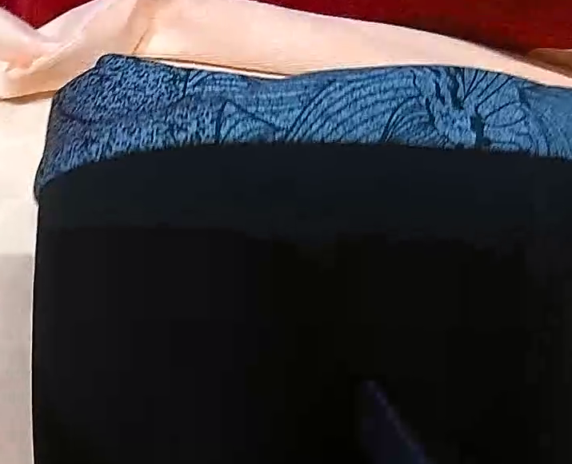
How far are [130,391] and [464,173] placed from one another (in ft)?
0.400

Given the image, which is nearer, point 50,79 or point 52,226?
point 52,226

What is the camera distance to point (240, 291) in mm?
130

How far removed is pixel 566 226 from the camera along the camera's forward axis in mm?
165

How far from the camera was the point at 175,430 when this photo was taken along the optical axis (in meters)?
0.119

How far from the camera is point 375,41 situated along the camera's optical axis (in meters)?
0.243

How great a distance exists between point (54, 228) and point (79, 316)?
0.098ft

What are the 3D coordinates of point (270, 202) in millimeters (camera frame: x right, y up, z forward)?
(-4, 8, 137)

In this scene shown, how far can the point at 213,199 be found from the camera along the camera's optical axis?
135 mm

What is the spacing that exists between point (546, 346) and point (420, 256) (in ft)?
0.200

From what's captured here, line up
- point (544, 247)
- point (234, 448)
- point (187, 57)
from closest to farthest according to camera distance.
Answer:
point (234, 448) < point (544, 247) < point (187, 57)

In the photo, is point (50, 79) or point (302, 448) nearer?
point (302, 448)

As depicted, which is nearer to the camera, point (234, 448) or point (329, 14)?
point (234, 448)

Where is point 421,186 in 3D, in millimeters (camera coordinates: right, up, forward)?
(43, 14, 151)

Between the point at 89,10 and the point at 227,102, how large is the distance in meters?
0.102

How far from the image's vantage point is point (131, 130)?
0.454 ft

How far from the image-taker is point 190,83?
146 mm

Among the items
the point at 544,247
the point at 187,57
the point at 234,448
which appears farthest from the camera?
the point at 187,57

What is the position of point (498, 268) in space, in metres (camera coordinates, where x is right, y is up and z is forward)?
(0.071, -0.012, 0.153)

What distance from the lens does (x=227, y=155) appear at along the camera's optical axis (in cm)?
13.8

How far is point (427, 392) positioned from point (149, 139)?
0.110 metres

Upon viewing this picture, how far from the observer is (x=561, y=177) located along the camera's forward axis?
0.554ft

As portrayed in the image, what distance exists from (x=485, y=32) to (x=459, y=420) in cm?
21.6
